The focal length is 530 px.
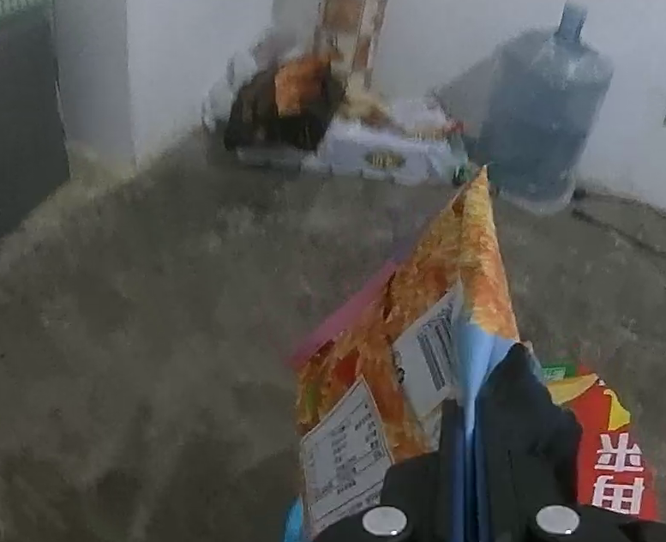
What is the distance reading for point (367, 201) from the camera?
1143mm

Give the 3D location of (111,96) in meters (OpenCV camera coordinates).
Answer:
(-0.514, -0.381, 1.066)

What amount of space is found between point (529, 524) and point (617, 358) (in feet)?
3.06

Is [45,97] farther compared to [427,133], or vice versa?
[427,133]

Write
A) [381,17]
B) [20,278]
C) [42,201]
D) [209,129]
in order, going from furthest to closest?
[209,129] → [381,17] → [42,201] → [20,278]

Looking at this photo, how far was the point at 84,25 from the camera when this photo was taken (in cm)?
95.6

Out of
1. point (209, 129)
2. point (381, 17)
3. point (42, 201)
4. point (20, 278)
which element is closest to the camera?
point (20, 278)

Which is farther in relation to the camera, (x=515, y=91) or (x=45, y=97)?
(x=515, y=91)

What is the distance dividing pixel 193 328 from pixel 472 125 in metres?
0.86

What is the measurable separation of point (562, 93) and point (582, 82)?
50mm

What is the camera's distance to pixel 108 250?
3.165 feet

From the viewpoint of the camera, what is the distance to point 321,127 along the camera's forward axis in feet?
3.62

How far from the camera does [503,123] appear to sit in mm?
1152

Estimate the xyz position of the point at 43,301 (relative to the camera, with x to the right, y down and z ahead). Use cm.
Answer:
(-53.4, 4.7, 85.7)

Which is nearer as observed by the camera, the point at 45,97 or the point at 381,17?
the point at 45,97

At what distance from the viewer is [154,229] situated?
1.02m

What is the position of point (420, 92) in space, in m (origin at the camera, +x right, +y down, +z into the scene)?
(0.217, -0.478, 1.340)

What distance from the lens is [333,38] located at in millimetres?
1193

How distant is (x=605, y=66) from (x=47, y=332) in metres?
1.24

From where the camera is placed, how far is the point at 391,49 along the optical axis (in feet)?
4.25

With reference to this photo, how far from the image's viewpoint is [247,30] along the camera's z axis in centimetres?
134.5

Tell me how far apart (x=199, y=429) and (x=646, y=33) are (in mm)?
1261

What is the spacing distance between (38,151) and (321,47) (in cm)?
70.5
